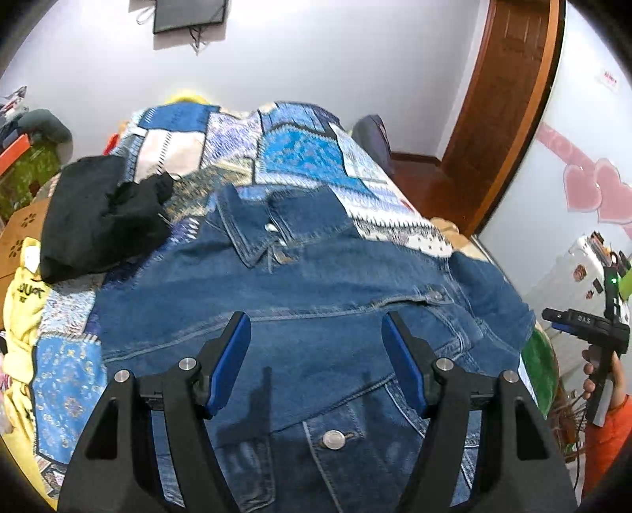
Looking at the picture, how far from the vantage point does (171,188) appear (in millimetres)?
384

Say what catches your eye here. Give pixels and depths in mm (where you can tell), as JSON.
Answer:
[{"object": "blue denim jacket", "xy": [316, 308], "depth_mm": 237}, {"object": "metal button", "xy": [334, 439], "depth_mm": 138}, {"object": "black garment", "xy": [99, 217]}, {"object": "patchwork quilt", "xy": [308, 158], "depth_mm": 557}]

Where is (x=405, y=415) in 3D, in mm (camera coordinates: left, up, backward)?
(-74, -134, -159)

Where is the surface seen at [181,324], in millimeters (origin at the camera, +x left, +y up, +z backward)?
(132, -69, -204)

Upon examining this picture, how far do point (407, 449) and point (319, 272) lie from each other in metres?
0.208

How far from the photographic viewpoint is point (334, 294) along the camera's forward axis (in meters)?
0.259

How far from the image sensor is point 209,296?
229 mm

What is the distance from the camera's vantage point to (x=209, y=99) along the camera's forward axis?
1.106m

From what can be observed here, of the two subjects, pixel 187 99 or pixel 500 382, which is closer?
pixel 500 382

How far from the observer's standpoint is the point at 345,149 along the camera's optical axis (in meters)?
0.628

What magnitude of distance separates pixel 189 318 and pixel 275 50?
1460mm

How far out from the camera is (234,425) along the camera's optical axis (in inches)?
5.63

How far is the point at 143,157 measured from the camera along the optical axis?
433 millimetres

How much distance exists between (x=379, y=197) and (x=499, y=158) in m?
1.566

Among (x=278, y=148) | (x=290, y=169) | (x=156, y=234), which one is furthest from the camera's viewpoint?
(x=278, y=148)

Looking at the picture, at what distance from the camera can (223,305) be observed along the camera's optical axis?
22.1cm

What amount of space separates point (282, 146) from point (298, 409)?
0.534 meters

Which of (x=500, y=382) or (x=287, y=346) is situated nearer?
(x=500, y=382)
